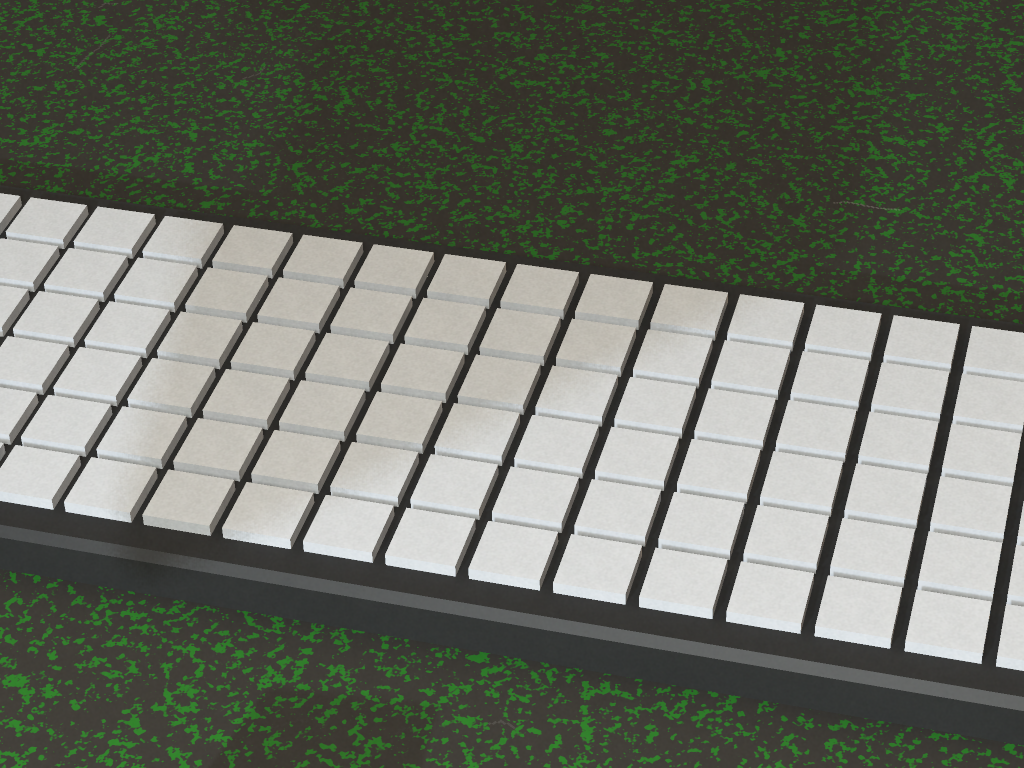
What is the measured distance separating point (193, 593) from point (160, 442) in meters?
0.041

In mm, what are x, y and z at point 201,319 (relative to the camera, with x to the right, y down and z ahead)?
(-76, -16, 619)

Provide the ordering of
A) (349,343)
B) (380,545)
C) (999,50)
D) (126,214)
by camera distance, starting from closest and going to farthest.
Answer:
(380,545) → (349,343) → (126,214) → (999,50)

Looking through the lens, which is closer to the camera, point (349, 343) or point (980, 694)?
point (980, 694)

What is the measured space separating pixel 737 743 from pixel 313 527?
0.106m

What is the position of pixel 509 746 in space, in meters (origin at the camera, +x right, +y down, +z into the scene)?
(-0.001, 0.076, 0.528)

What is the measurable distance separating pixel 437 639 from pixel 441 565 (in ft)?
0.053

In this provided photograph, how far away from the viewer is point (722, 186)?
687 mm

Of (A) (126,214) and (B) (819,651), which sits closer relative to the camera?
(B) (819,651)

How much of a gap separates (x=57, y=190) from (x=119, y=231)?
5.4 cm

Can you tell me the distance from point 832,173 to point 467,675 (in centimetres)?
21.3

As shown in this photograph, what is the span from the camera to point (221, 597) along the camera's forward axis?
0.558 meters

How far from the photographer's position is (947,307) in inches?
25.26

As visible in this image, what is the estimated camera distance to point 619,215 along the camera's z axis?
678 millimetres

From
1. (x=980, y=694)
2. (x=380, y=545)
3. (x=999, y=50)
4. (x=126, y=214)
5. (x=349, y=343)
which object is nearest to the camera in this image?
(x=980, y=694)

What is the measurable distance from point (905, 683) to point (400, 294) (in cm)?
17.3

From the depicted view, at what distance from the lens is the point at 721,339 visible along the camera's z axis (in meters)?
0.611

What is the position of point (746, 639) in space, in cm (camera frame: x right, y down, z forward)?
(5.0, 5.4, 53.0)

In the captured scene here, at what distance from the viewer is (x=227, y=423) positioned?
587 mm

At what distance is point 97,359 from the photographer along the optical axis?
607 millimetres

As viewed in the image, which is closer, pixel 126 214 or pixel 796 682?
pixel 796 682

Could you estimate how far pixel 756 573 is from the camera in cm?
54.2

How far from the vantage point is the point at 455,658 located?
0.548 metres
